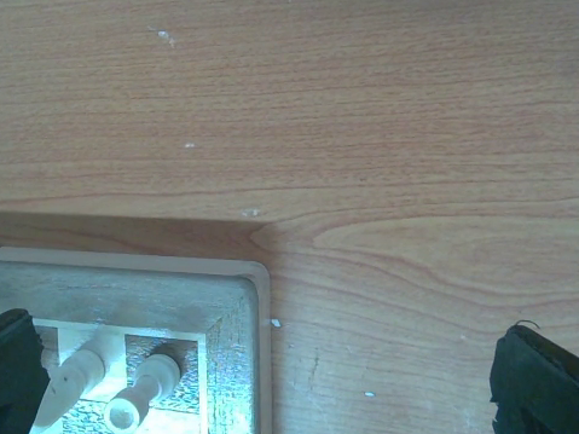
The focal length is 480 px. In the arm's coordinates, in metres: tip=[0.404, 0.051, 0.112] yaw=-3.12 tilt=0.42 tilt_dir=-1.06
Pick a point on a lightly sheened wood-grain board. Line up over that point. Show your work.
Lightly sheened wood-grain board: at (378, 94)
Where the gripper would land: (322, 241)
Error right in the picture ≈ 0.021 m
Error up in the picture ≈ 0.059 m
Picture right, in the arm's axes = (cos(yaw), sin(yaw)) = (cos(-3.12), sin(-3.12)) = (-1.000, -0.022)
Picture up, in the arm's axes = (-sin(yaw), cos(yaw)) = (0.022, -1.000)
Move = error right · picture right + error up · picture up = 0.021 · (-1.000, -0.022) + 0.059 · (0.022, -1.000) = (-0.020, -0.059) m
Goal = tip + move = (0.404, 0.051) + (-0.020, -0.059) = (0.384, -0.008) m
Length of the move = √((-0.020)² + (-0.059)²) = 0.062 m
Lined up already (within 0.02 m)? 0.062 ≥ 0.02, so no
